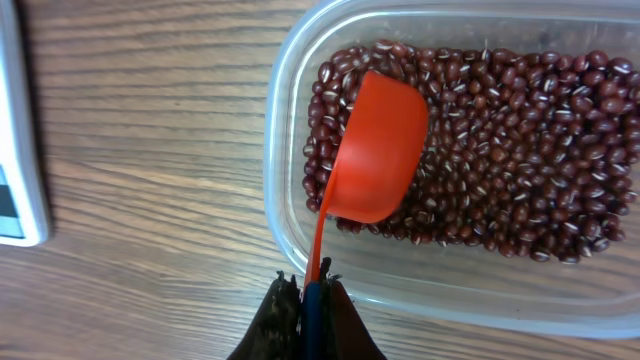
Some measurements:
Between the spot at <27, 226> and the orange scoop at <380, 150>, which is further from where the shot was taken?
spot at <27, 226>
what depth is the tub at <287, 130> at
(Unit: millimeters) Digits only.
186
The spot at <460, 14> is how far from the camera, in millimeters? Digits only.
164
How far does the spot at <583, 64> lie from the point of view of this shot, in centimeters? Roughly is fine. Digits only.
13
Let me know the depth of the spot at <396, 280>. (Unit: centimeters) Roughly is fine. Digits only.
20
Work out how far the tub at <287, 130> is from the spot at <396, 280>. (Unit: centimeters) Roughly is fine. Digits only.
11
